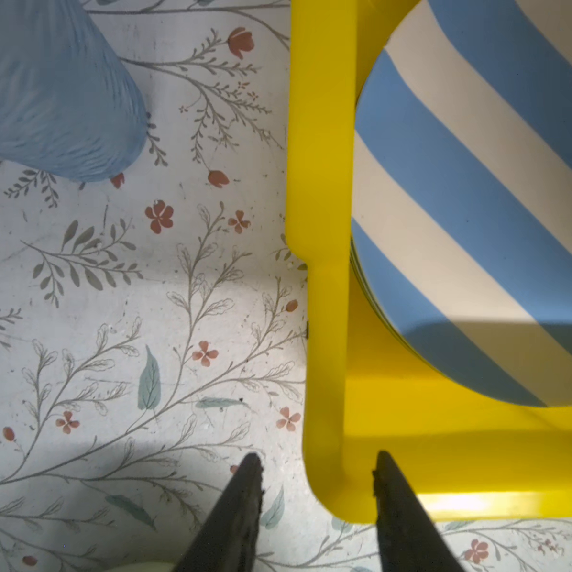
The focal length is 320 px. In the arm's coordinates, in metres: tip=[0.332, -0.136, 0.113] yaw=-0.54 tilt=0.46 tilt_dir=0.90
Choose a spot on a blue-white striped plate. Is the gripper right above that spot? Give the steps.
Blue-white striped plate: at (555, 170)
Going straight down, the gripper lands at: (310, 459)
Offset right in the image ≈ 0.121 m
Offset up in the image ≈ 0.103 m
Image right, in the arm's axes = (cos(yaw), sin(yaw)) = (cos(-0.54), sin(-0.54)) = (0.858, -0.514)
Image up, in the arm's axes = (-sin(yaw), cos(yaw)) = (0.514, 0.858)
Move = offset right × image right + offset up × image up = 0.121 × (0.858, -0.514) + 0.103 × (0.514, 0.858) = (0.157, 0.026) m
Target = tip + move = (0.332, -0.136) + (0.157, 0.026) = (0.489, -0.110) m
Length of the move = √(0.157² + 0.026²) = 0.159 m
Lined up (within 0.02 m)? 0.159 ≥ 0.02, so no
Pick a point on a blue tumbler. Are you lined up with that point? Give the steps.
Blue tumbler: at (4, 76)
Going straight down, the gripper lands at: (310, 459)
Offset right in the image ≈ -0.092 m
Offset up in the image ≈ 0.111 m
Image right, in the arm's axes = (cos(yaw), sin(yaw)) = (cos(-0.54), sin(-0.54)) = (0.858, -0.514)
Image up, in the arm's axes = (-sin(yaw), cos(yaw)) = (0.514, 0.858)
Move = offset right × image right + offset up × image up = -0.092 × (0.858, -0.514) + 0.111 × (0.514, 0.858) = (-0.022, 0.143) m
Target = tip + move = (0.332, -0.136) + (-0.022, 0.143) = (0.310, 0.007) m
Length of the move = √((-0.022)² + 0.143²) = 0.145 m
Lined up (within 0.02 m)? 0.145 ≥ 0.02, so no
